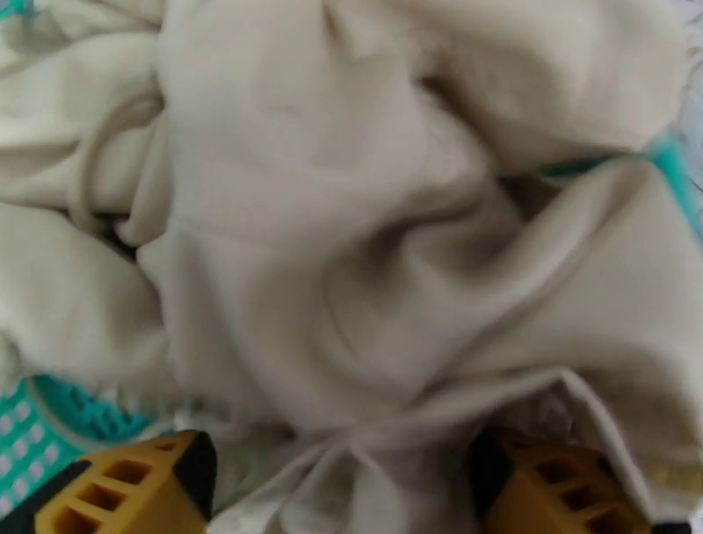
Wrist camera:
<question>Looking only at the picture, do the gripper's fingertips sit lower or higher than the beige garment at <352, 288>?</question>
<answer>Lower</answer>
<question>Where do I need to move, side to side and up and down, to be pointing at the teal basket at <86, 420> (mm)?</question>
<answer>114 mm left, then 23 mm down</answer>
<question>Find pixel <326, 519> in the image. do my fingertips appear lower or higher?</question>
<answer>Higher</answer>
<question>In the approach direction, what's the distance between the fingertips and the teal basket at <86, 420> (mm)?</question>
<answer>15 mm</answer>
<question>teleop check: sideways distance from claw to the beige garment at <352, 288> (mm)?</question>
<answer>2 mm left</answer>
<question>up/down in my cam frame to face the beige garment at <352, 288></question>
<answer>Up</answer>
